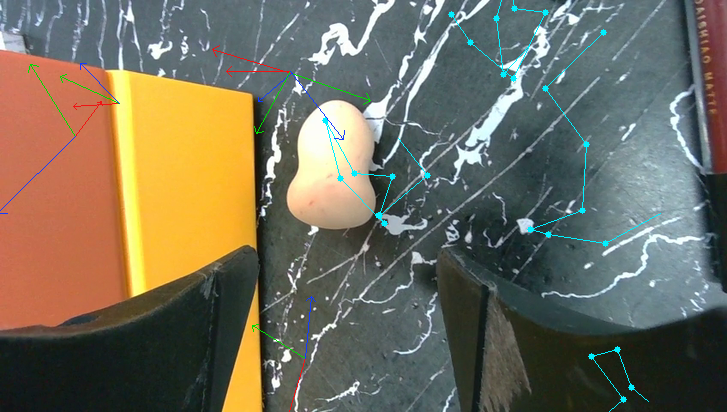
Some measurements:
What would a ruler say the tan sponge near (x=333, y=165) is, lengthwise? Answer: approx. 5.4cm
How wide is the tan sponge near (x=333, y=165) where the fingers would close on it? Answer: approx. 3.0cm
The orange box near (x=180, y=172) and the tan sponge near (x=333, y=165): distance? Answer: approx. 6.8cm
